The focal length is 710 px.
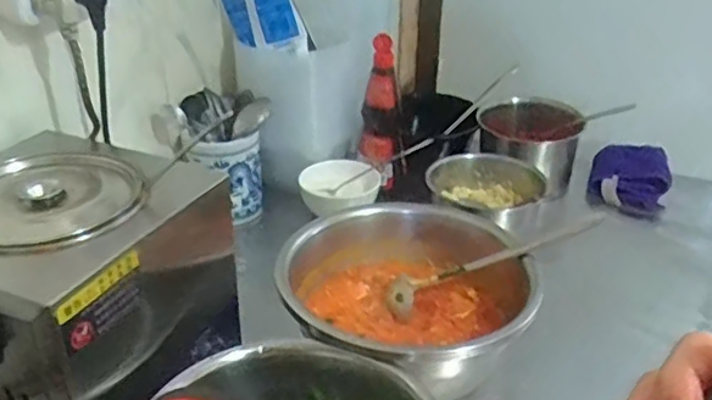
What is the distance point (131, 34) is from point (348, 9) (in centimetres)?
33.7

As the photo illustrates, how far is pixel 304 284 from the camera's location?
2.453 ft

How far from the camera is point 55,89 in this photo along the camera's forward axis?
0.703 meters

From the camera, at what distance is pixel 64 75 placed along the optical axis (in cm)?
70.4

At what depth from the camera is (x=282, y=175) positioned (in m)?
0.942

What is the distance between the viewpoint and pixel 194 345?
2.077 ft

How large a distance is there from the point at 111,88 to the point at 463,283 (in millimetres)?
413

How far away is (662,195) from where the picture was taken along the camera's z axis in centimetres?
99.2

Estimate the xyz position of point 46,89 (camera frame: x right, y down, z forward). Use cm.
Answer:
(-30.4, -10.8, 69.5)

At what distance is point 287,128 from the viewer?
93.5cm

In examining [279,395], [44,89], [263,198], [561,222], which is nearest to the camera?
[279,395]

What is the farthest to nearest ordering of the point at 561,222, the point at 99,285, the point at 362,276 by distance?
1. the point at 561,222
2. the point at 362,276
3. the point at 99,285

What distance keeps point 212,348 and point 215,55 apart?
0.452 meters

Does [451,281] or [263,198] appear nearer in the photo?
[451,281]

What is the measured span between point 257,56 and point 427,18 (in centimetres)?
40.1

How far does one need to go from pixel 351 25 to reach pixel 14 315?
68.0cm

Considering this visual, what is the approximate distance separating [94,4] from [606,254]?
0.631 m

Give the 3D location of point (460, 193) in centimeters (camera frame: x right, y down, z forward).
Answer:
(13.9, -0.9, 94.4)

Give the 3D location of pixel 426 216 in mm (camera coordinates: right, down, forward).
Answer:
(73, 17, 738)

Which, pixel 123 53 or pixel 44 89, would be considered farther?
pixel 123 53

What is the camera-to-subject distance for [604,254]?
854 millimetres

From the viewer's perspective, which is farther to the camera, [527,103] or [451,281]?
[527,103]

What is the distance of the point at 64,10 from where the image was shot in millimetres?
623
